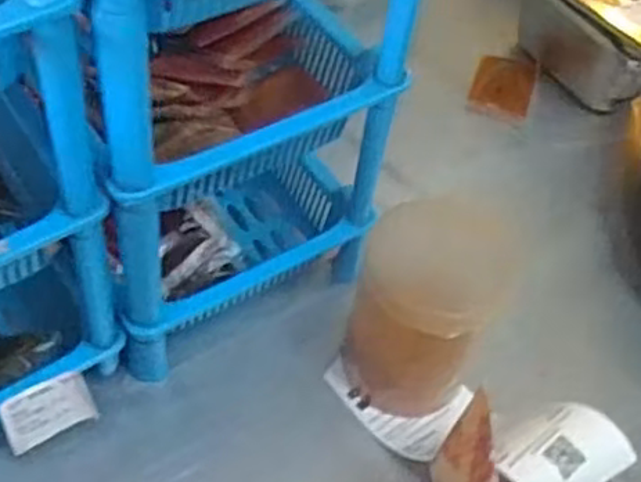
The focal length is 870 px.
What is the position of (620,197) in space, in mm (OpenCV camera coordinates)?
(252, -37, 743)

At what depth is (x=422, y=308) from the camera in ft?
1.804

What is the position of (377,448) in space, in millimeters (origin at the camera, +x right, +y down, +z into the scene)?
(37, 137, 591)

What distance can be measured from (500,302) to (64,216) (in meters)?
0.344

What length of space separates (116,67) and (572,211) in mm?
460

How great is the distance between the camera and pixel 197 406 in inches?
23.62

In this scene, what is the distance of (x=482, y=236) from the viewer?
686mm

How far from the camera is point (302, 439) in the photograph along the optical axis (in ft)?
1.946

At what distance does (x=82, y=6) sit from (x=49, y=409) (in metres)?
0.283

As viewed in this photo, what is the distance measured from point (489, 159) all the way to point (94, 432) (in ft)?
1.329

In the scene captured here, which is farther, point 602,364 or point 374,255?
point 602,364

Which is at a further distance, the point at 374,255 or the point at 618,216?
the point at 618,216

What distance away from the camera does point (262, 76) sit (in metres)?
0.578

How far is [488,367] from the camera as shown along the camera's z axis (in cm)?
63.3

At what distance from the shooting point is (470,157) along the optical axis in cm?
76.4

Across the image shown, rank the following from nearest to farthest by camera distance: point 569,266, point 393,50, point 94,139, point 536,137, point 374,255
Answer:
point 94,139, point 393,50, point 374,255, point 569,266, point 536,137

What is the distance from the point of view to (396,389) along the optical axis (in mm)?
574

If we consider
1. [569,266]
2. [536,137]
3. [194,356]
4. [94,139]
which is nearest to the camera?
[94,139]

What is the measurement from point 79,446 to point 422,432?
226 millimetres

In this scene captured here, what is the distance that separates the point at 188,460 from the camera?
0.578 metres

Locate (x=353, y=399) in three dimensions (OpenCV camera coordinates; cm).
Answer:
(2.3, 10.9, 61.1)

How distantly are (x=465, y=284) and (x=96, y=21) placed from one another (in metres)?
0.380

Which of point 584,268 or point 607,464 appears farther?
point 584,268
